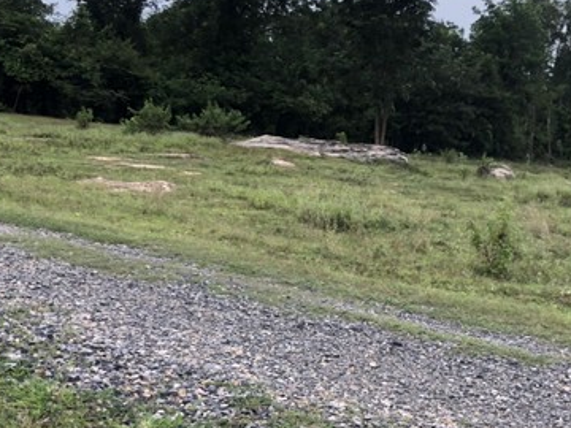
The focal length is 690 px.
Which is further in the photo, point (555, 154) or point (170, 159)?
point (555, 154)

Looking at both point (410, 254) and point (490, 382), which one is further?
point (410, 254)

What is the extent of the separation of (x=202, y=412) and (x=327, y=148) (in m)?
32.8

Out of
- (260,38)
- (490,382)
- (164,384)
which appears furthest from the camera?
(260,38)

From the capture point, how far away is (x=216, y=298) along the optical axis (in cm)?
822

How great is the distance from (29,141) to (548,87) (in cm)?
4428

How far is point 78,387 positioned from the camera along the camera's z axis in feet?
15.6

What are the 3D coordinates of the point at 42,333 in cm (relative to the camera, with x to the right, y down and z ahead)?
(-195, 97, 582)

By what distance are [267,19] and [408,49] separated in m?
12.0

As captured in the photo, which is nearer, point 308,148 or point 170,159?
point 170,159

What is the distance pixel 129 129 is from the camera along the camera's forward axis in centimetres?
3467

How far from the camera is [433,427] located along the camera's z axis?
466cm

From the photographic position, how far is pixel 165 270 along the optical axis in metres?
9.63

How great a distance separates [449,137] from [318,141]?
18.4 m

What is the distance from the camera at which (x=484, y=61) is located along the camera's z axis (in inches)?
2106

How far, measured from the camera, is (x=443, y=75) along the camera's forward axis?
52.5 metres

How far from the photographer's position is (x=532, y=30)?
5240cm

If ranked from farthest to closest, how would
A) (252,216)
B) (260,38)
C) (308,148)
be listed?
(260,38), (308,148), (252,216)

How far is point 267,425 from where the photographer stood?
441 centimetres

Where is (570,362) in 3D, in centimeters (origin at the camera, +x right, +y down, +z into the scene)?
(299, 156, 698)

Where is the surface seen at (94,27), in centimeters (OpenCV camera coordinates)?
(-1491, -1467, 5697)

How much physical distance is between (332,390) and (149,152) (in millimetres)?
23218

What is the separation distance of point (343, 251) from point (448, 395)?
24.8 feet
